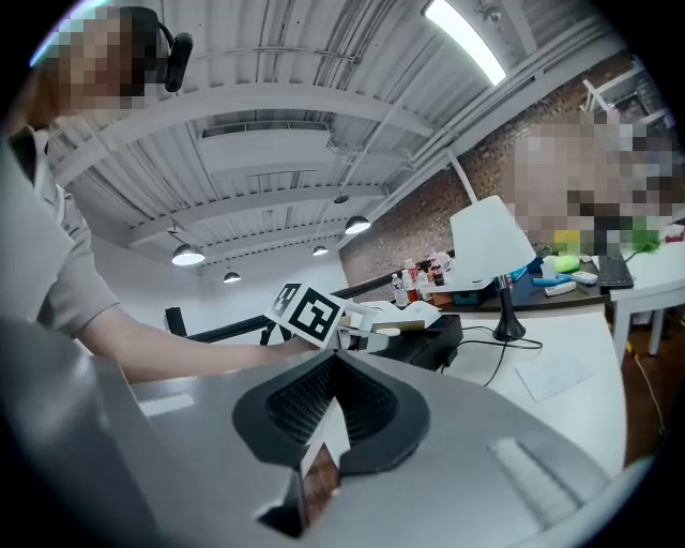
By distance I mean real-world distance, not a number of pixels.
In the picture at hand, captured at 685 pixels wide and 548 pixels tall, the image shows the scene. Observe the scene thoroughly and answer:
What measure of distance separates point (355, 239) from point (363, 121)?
4026mm

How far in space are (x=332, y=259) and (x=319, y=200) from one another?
131.50 inches

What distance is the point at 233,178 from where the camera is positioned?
1.713 meters

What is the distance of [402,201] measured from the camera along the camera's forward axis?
3420 millimetres

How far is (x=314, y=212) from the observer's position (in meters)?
4.254

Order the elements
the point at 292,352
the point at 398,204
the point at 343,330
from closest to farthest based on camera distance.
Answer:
the point at 292,352
the point at 343,330
the point at 398,204

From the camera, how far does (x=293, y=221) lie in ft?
14.369

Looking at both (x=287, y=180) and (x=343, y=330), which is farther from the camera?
(x=287, y=180)

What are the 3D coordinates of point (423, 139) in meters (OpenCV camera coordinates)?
(1.548, -2.326, 2.252)

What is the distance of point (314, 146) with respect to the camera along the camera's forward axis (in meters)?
1.686

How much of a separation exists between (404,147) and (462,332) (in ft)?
10.539

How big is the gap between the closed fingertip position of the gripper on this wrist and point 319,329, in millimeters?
92

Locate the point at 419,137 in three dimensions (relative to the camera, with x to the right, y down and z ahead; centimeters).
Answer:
(142.8, -229.6, 219.1)

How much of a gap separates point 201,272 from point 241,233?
7.792 feet

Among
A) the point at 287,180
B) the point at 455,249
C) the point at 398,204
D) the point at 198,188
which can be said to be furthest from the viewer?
the point at 398,204

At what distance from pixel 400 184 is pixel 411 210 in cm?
69.7

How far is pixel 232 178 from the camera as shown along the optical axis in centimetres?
170.3

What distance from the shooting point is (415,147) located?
2.444 m

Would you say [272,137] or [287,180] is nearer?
[272,137]

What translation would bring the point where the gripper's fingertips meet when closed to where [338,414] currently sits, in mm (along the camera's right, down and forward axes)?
(9, 298, 199)

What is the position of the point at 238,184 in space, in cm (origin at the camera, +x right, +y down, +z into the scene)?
(-165.7, -138.8, 225.2)

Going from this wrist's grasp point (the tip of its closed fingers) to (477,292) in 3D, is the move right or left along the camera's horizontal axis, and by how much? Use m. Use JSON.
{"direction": "right", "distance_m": 0.658}

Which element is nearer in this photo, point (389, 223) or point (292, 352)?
point (292, 352)

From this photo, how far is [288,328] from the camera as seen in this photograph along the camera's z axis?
0.585ft

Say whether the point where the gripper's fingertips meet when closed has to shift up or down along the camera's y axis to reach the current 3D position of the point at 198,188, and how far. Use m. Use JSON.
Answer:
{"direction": "up", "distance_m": 1.299}

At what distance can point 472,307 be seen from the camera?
0.611 meters

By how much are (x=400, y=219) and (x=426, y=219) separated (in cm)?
72.8
